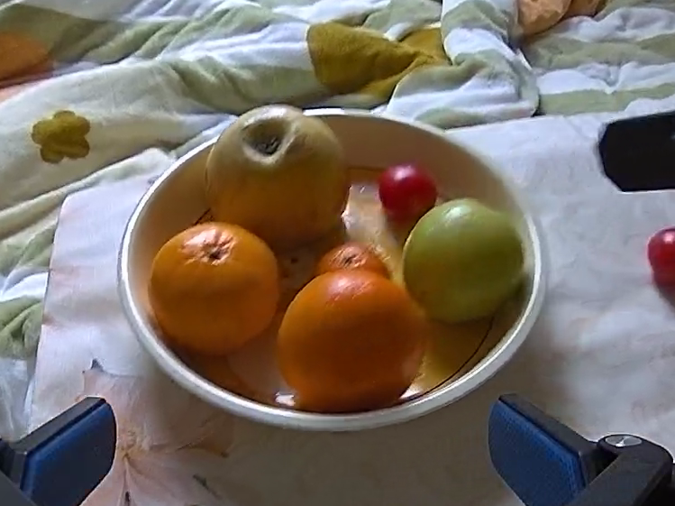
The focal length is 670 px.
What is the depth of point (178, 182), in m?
0.341
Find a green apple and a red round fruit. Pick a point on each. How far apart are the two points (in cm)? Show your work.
Green apple: at (463, 260), depth ≈ 27.4 cm
Red round fruit: at (673, 252), depth ≈ 30.8 cm
Offset across the image ≈ 12.4 cm
Depth offset = 30.8 − 27.4 = 3.4 cm
Distance = √(offset across the image² + depth offset²) = √(12.4² + 3.4²) = 12.9 cm
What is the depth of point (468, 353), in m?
0.287
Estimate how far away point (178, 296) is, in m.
0.272
